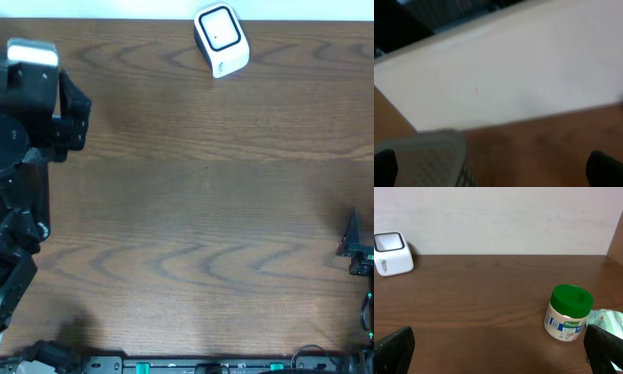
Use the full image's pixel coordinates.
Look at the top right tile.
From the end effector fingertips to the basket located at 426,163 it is 40.3cm.
